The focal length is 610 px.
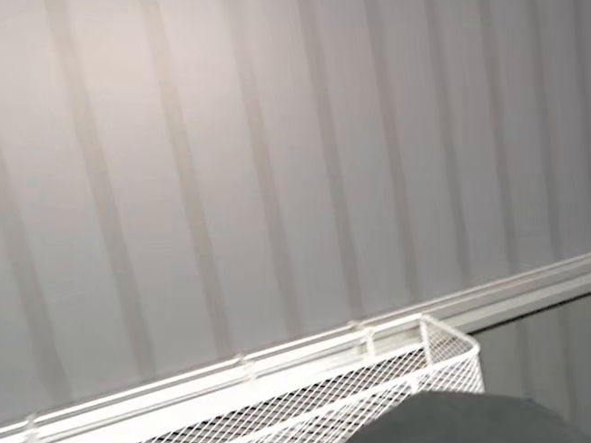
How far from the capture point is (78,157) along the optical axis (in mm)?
446

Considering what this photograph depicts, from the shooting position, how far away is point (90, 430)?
16.78 inches

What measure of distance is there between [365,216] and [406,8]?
0.163 metres

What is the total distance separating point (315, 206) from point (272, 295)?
0.074 metres

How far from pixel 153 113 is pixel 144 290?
0.115m

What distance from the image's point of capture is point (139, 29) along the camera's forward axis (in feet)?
1.505

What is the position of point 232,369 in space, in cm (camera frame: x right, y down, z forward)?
(-4.4, 10.4, 45.7)

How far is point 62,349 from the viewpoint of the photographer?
44.1 cm

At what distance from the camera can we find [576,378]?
1.931 feet

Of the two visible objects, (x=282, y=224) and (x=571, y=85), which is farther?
(x=571, y=85)

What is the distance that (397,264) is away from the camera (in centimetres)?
52.1

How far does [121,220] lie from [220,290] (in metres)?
0.082

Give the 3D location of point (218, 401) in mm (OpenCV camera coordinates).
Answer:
(-53, 124, 449)

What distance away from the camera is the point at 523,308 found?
0.546 metres

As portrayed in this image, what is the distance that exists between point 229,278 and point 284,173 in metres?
0.086

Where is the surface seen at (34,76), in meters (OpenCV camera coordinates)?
(-0.159, -0.081, 0.439)

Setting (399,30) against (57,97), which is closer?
(57,97)

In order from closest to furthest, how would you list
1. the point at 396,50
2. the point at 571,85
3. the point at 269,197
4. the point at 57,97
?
1. the point at 57,97
2. the point at 269,197
3. the point at 396,50
4. the point at 571,85

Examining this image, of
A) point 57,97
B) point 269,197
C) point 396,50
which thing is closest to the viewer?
point 57,97

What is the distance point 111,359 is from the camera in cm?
45.0

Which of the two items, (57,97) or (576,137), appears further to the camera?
(576,137)

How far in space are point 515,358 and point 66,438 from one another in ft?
1.276

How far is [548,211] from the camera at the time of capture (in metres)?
0.574
